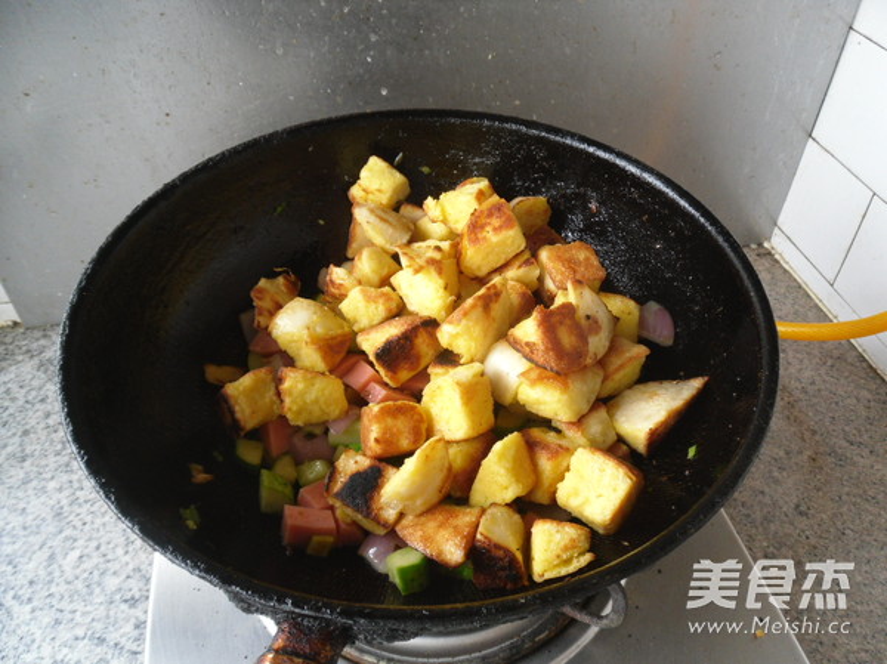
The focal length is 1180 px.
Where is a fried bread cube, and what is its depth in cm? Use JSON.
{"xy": [652, 410], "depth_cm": 54.3}
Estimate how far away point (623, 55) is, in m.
0.679
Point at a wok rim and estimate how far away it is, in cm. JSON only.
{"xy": [429, 611], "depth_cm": 44.3}
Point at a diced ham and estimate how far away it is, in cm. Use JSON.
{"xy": [305, 525], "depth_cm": 52.7}
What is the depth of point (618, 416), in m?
0.551
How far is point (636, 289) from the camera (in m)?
0.609
